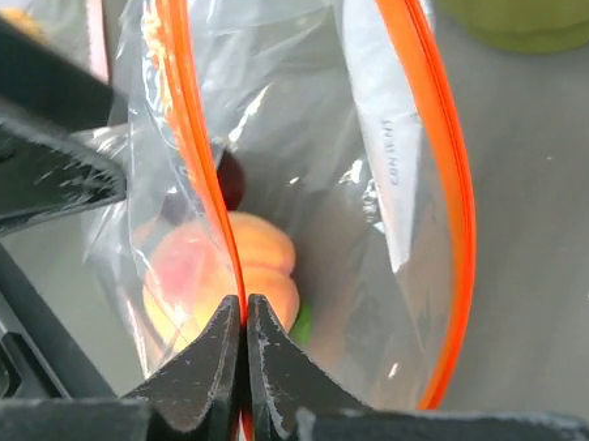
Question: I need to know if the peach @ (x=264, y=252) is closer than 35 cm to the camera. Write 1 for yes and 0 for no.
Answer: 1

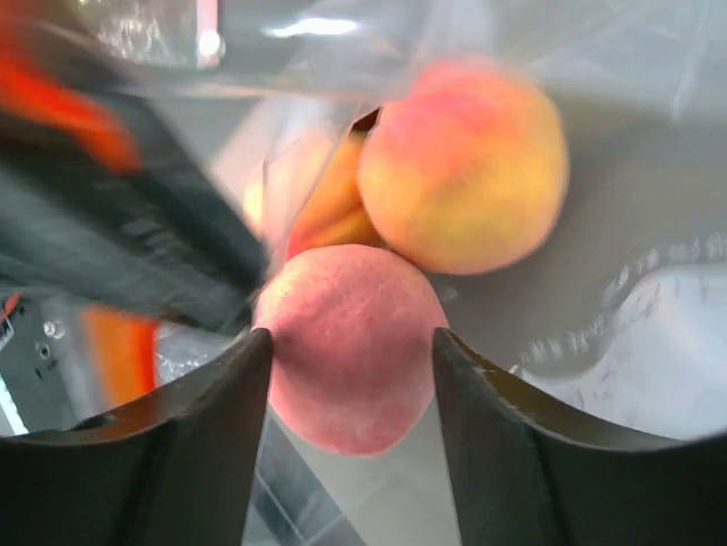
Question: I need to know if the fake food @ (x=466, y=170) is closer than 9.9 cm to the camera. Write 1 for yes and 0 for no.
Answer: 0

